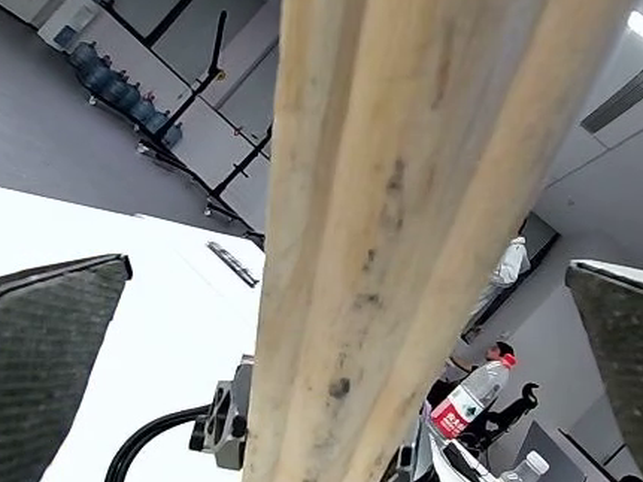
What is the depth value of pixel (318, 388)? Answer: 9.5 cm
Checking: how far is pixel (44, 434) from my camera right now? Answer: 7.5 cm
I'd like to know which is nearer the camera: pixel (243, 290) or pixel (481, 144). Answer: pixel (481, 144)
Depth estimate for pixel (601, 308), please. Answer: 7.4 cm
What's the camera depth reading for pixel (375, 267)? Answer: 7.2 cm
